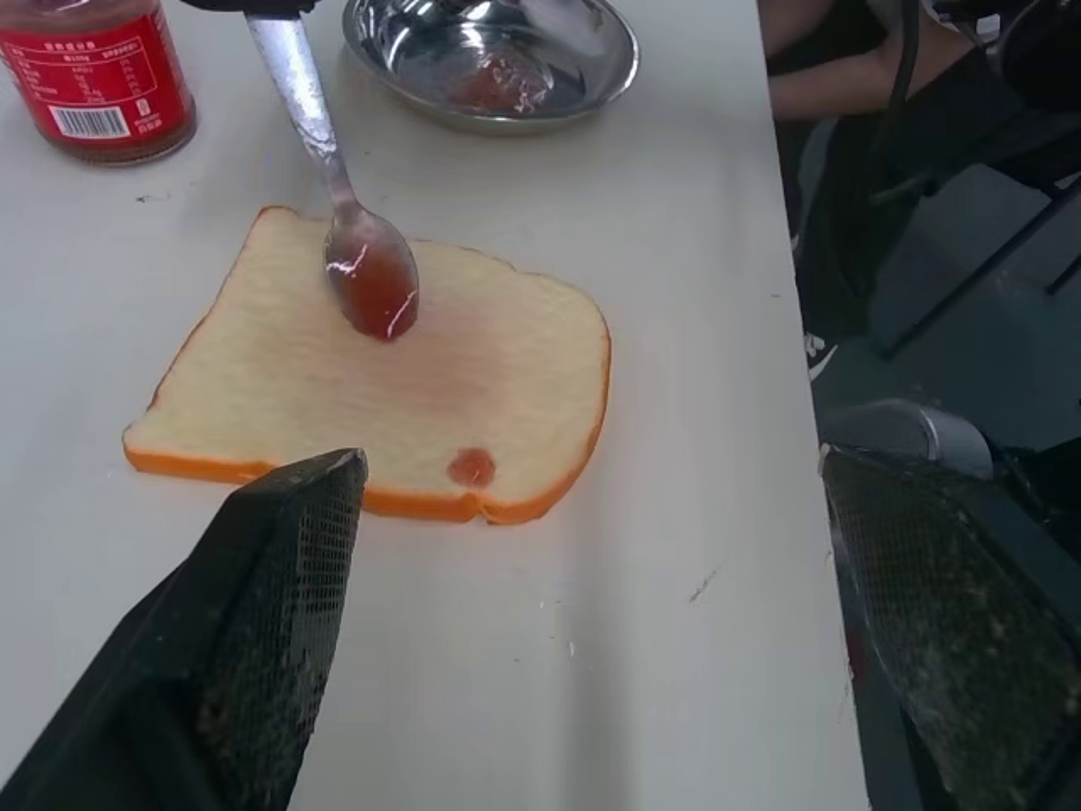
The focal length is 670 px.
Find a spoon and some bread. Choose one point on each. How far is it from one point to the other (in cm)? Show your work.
Spoon: pixel (369, 262), depth ≈ 20.5 cm
Bread: pixel (490, 389), depth ≈ 21.2 cm
Offset in the image plane ≈ 5.4 cm
Depth offset = 21.2 - 20.5 = 0.7 cm
Total distance = sqrt(offset in the image plane^2 + depth offset^2) = sqrt(5.4^2 + 0.7^2) = 5.4 cm
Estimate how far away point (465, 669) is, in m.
0.17
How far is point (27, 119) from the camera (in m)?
0.27
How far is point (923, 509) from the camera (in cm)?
7.7
